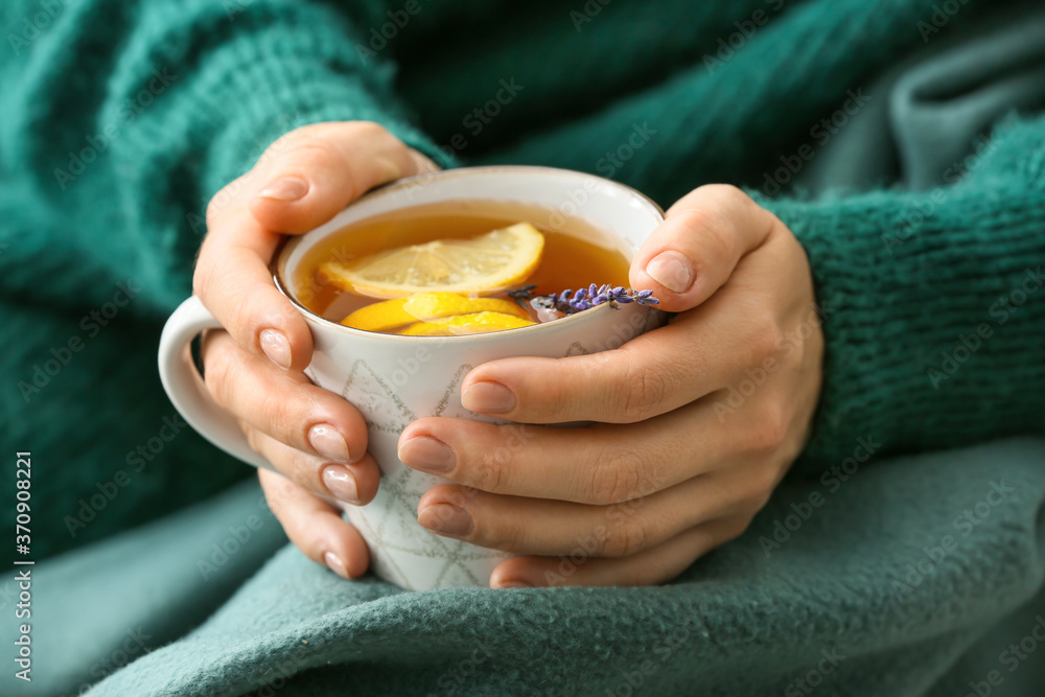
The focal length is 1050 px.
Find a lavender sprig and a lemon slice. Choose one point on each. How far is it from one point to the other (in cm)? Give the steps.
Lavender sprig: pixel (585, 298), depth ~ 24.3 cm
Lemon slice: pixel (445, 264), depth ~ 28.5 cm
Offset across the image ~ 3.7 cm
Depth offset = 28.5 - 24.3 = 4.2 cm
Distance = sqrt(offset across the image**2 + depth offset**2) = sqrt(3.7**2 + 4.2**2) = 5.6 cm
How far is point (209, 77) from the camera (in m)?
0.395
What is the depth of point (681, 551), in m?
0.276
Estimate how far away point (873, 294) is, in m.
0.318
